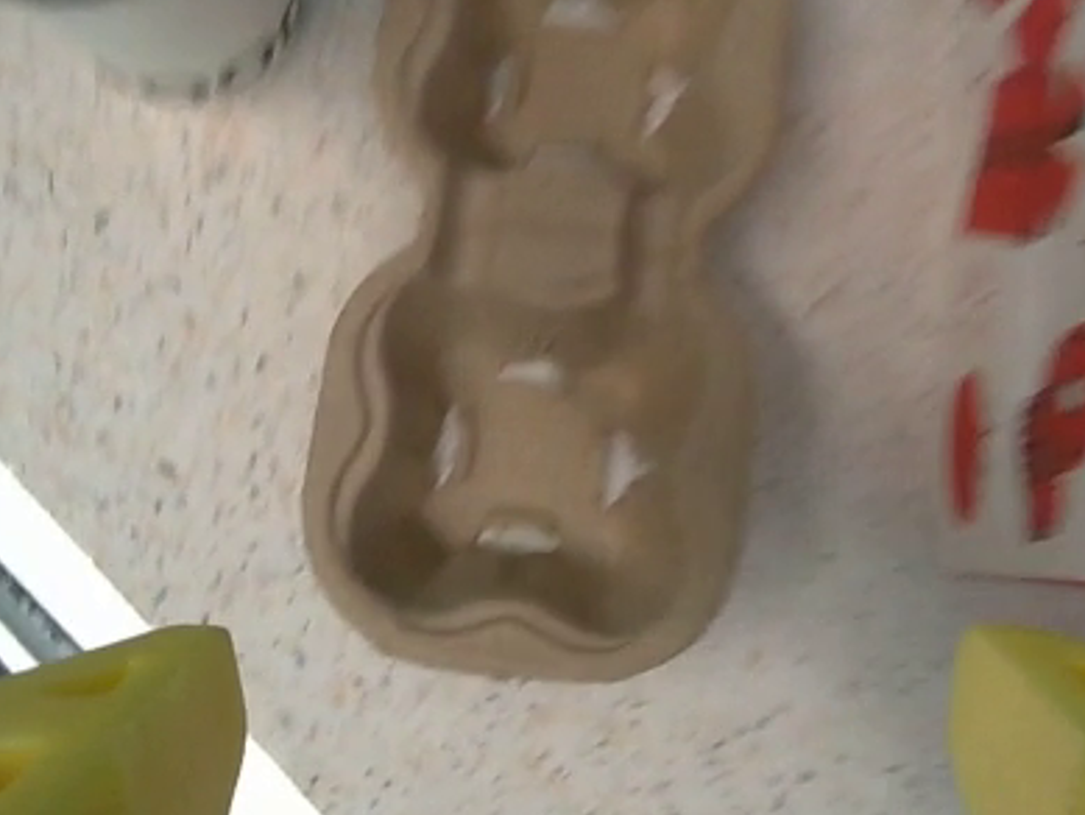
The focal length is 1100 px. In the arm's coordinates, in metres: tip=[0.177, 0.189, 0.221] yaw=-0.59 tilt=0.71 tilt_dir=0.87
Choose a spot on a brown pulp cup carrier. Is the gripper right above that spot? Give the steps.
Brown pulp cup carrier: at (528, 487)
Going straight down, the gripper lands at: (524, 595)
Gap right in the image ≈ 0.002 m
Gap up in the image ≈ 0.027 m
Image right, in the arm's axes = (cos(yaw), sin(yaw)) = (cos(-0.59), sin(-0.59)) = (0.831, -0.556)
Image up, in the arm's axes = (-sin(yaw), cos(yaw)) = (0.556, 0.831)
Move = gap right × image right + gap up × image up = 0.002 × (0.831, -0.556) + 0.027 × (0.556, 0.831) = (0.017, 0.021) m
Target = tip + move = (0.177, 0.189) + (0.017, 0.021) = (0.194, 0.210) m
Distance to move = √(0.017² + 0.021²) = 0.027 m
Lined up (within 0.02 m)? 0.027 ≥ 0.02, so no
